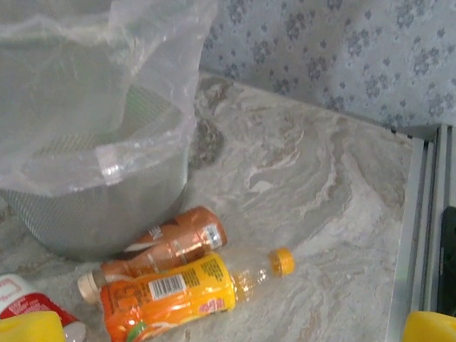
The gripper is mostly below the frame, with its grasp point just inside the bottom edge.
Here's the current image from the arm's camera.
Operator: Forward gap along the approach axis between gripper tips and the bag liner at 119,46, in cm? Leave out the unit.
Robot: 13.7
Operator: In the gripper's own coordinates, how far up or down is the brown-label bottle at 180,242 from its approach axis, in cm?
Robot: down: 12.2
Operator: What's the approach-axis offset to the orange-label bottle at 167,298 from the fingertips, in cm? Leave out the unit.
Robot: 18.1
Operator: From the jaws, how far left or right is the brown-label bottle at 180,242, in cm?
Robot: left: 5.4
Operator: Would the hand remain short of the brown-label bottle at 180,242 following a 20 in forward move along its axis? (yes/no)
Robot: no
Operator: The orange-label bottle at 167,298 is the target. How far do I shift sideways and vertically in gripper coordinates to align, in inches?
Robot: left: 2.4, then down: 5.8
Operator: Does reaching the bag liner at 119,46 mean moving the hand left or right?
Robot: left
